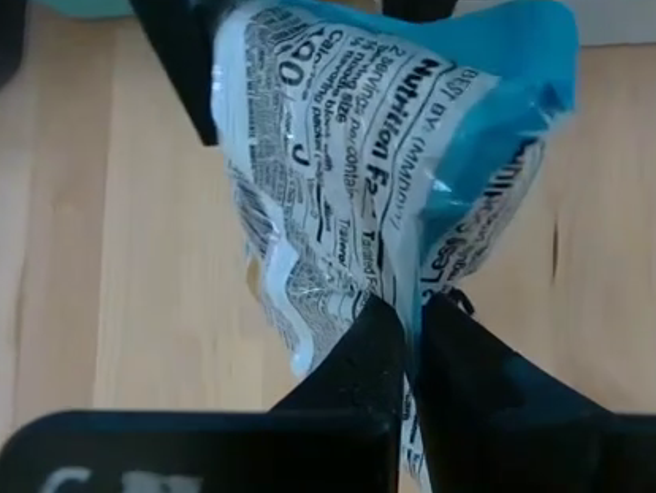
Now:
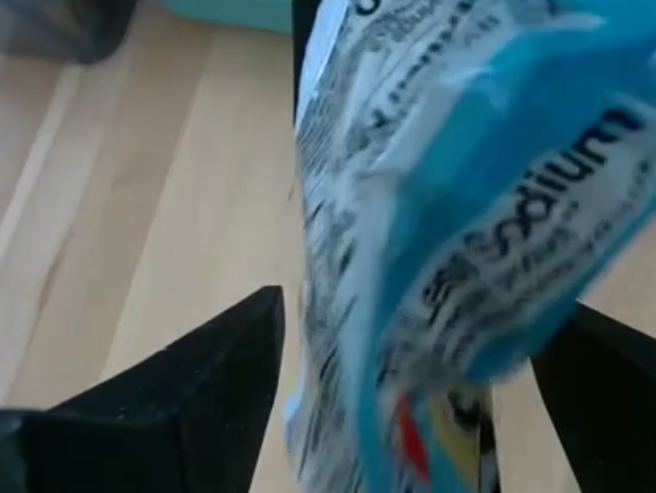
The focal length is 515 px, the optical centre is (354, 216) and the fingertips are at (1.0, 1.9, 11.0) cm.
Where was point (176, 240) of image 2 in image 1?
[131, 244]
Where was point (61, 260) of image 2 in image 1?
[24, 295]
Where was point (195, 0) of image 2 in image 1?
out of view
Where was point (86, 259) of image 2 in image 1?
[48, 285]
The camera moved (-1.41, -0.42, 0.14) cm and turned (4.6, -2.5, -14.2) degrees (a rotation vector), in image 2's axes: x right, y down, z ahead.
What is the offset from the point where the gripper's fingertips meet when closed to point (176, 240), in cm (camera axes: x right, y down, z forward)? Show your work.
Same point in image 1: (131, 244)
Lens distortion: small
With the camera's turn undone = (131, 244) rotated by (-4.6, 2.5, 14.2) degrees = (151, 232)
Disparity in x = 151 - 176 = -25 px
Pixels from centre = 151 - 354 = -203 px
Depth = (focal length · move right - pixels from centre · move ahead) / disparity = (515 · (-1.41) - (-203) · 0.14) / (-25) = (-726.15 - (-28.42)) / (-25) = -697.73 / (-25) = 27.9 cm
Right of the camera = (x - centre x) · depth / focal length = (176 - 354) · 27.9 / 515 = -9.6 cm
Down from the camera = (y - centre y) · depth / focal length = (240 - 216) · 27.9 / 515 = 1.3 cm
From the fingertips = (right, down, depth) - fingertips = (-9.6, 1.3, 27.9) - (1.0, 1.9, 11.0) = (-10.6, -0.6, 16.9) cm
Between the fingers? no
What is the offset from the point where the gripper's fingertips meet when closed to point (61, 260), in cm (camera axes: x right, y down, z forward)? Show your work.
Same point in image 1: (24, 295)
Lens distortion: small
With the camera's turn undone = (24, 295) rotated by (-4.6, 2.5, 14.2) degrees = (38, 255)
Disparity in x = 38 - 61 = -23 px
Pixels from centre = 38 - 354 = -316 px
Depth = (focal length · move right - pixels from centre · move ahead) / disparity = (515 · (-1.41) - (-316) · 0.14) / (-23) = (-726.15 - (-44.24)) / (-23) = -681.91 / (-23) = 29.6 cm
Right of the camera ≈ -17.0 cm
Down from the camera ≈ 2.6 cm
From the fingertips = (right, down, depth) - fingertips = (-17.0, 2.6, 29.6) - (1.0, 1.9, 11.0) = (-18.0, 0.7, 18.6) cm
Between the fingers? no
